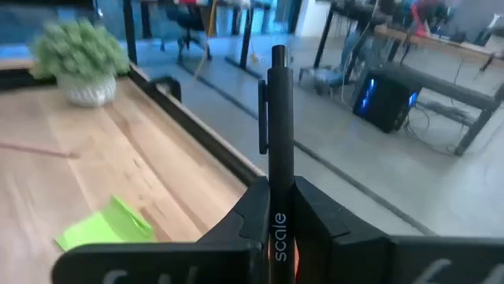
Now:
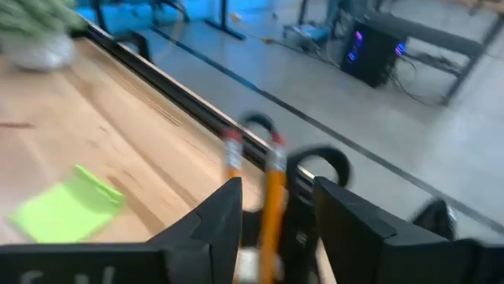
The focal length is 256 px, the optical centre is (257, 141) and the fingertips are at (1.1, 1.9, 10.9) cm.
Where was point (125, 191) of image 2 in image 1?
[154, 224]
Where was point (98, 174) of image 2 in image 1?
[131, 206]
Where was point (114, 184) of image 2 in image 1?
[144, 217]
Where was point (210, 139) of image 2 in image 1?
[228, 178]
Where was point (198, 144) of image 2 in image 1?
[218, 183]
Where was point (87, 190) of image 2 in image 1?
[121, 220]
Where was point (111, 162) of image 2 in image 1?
[142, 194]
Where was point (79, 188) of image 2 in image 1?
[114, 218]
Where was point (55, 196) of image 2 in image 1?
[94, 223]
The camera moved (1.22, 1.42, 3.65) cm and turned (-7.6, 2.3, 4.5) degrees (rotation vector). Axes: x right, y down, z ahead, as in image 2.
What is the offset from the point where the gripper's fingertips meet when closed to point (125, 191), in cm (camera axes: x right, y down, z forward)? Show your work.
In image 1: (154, 224)
Lens distortion: small
With the camera's turn undone = (154, 224) rotated by (7.6, -2.3, -4.5) degrees = (151, 197)
Shift in x = 151 − 125 = 26 px
Pixels from centre = 151 − 257 = -106 px
Depth = (focal length × move right − pixels from centre × move ahead) ÷ shift = (256 × 1.22 − (-106) × 3.65) ÷ 26 = (312.32 − (-386.9)) ÷ 26 = 699.22 ÷ 26 = 26.9 cm
Right of the camera = (x − centre x) × depth ÷ focal length = (125 − 257) × 26.9 ÷ 256 = -13.9 cm
Down from the camera = (y − centre y) × depth ÷ focal length = (191 − 141) × 26.9 ÷ 256 = 5.3 cm
Offset = (right, down, depth) − fingertips = (-13.9, 5.3, 26.9) − (1.1, 1.9, 10.9) = (-15.0, 3.4, 16.0) cm
Between the fingers? no
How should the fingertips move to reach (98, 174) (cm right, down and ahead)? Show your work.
In image 1: (131, 206)
Lens distortion: small
With the camera's turn undone = (131, 206) rotated by (7.6, -2.3, -4.5) degrees = (126, 182)
Shift in x = 126 − 98 = 28 px
Pixels from centre = 126 − 257 = -131 px
Depth = (focal length × move right − pixels from centre × move ahead) ÷ shift = (256 × 1.22 − (-131) × 3.65) ÷ 28 = (312.32 − (-478.15)) ÷ 28 = 790.47 ÷ 28 = 28.2 cm
Right of the camera ≈ -17.7 cm
Down from the camera ≈ 3.7 cm
Offset = (right, down, depth) − fingertips = (-17.7, 3.7, 28.2) − (1.1, 1.9, 10.9) = (-18.8, 1.8, 17.3) cm
Between the fingers? no
